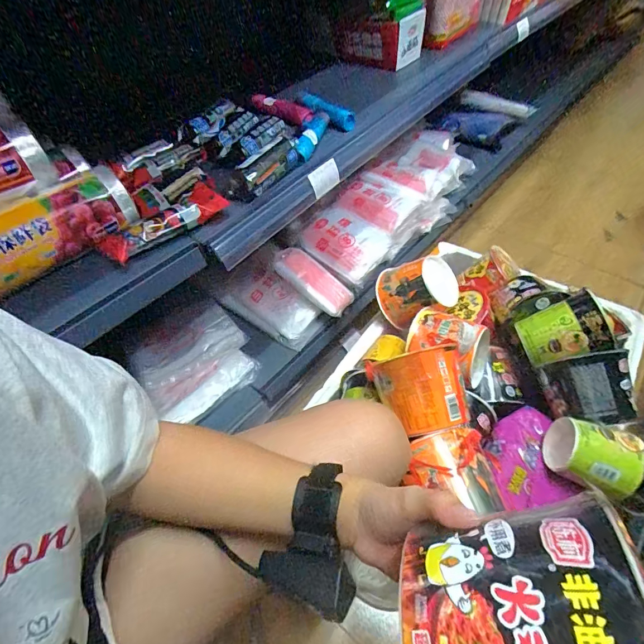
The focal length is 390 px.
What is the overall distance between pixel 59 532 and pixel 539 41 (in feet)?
6.104

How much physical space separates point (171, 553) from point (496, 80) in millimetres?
1704

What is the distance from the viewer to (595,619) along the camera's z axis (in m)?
0.155

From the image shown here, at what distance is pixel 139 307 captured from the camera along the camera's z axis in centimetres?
52.2

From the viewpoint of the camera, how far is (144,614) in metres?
0.337

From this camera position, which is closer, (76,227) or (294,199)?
(76,227)

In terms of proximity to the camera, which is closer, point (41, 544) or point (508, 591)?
point (508, 591)

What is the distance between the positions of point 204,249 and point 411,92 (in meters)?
0.581

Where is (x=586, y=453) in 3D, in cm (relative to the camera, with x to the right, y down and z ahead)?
(34.4, 17.1, 50.9)

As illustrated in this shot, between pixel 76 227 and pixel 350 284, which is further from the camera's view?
pixel 350 284

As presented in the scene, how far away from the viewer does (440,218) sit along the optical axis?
1.178 meters

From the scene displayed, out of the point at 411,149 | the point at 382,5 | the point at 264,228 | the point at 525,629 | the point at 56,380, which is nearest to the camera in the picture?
the point at 525,629

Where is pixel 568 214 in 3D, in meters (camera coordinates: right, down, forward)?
(0.936, -0.410, 1.485)

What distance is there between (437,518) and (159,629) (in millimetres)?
280

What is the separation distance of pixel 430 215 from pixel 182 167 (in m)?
0.732

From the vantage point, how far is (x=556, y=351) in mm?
621

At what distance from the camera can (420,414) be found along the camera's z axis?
509 mm

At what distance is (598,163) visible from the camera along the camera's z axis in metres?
1.699

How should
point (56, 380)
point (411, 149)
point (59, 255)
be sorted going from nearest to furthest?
1. point (56, 380)
2. point (59, 255)
3. point (411, 149)

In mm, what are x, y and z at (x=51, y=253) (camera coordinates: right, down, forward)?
(-329, -84, 475)

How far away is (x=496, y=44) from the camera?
3.461 feet

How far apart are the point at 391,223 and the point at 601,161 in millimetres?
1372

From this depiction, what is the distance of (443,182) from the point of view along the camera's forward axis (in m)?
1.134
